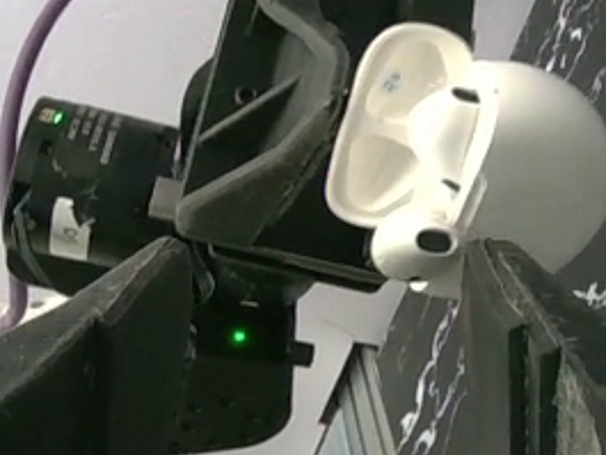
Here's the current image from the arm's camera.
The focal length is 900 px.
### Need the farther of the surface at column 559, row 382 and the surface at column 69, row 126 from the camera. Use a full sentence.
Comparing the surface at column 69, row 126 and the surface at column 559, row 382, the more distant object is the surface at column 69, row 126.

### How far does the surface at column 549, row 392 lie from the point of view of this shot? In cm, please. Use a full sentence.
The distance between the lens and the surface at column 549, row 392 is 8.6 centimeters.

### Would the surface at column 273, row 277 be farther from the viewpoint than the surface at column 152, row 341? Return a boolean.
True

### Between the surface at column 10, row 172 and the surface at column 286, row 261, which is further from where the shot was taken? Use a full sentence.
Between the surface at column 10, row 172 and the surface at column 286, row 261, the one that lies farther from the camera is the surface at column 10, row 172.

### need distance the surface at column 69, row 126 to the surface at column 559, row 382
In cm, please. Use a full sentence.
Measured in 3D, the distance from the surface at column 69, row 126 to the surface at column 559, row 382 is 26.0 centimeters.

